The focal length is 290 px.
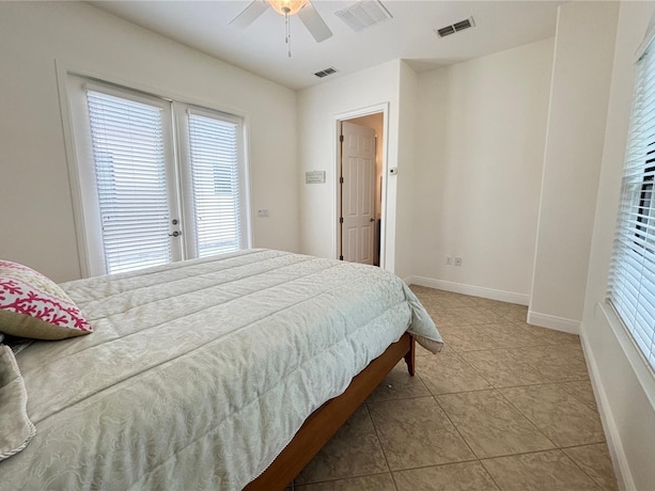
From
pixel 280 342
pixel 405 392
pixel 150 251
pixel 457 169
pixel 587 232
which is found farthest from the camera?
pixel 457 169

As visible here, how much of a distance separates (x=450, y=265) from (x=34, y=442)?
3864mm

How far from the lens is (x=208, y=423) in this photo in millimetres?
786

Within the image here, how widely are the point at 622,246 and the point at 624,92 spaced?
1.05 meters

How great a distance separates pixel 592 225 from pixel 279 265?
102 inches

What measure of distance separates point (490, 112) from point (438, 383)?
119 inches

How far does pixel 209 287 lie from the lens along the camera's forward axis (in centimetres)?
156

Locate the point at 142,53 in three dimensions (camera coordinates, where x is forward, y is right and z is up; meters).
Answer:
(2.71, -1.72, 1.79)

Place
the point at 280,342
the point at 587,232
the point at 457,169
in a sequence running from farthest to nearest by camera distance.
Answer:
1. the point at 457,169
2. the point at 587,232
3. the point at 280,342

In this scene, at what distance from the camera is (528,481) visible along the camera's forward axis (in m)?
1.25

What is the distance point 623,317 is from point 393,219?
2292 millimetres

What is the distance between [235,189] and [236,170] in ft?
0.79

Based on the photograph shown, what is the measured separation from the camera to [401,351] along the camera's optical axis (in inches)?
71.7

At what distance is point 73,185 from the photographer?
2.38 m

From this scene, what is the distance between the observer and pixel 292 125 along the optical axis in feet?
14.0

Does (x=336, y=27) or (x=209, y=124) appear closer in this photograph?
(x=336, y=27)

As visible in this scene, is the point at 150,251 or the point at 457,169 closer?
the point at 150,251

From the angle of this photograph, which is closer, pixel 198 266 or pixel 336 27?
pixel 198 266

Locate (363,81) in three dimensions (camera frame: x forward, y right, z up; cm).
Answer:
(363, 45, 205)

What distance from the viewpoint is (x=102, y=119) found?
2548 millimetres

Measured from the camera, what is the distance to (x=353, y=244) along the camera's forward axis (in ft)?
14.6

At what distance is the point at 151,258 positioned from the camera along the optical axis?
2.94 m

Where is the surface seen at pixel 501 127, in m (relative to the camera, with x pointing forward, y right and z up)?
(3.26, 1.95, 1.33)
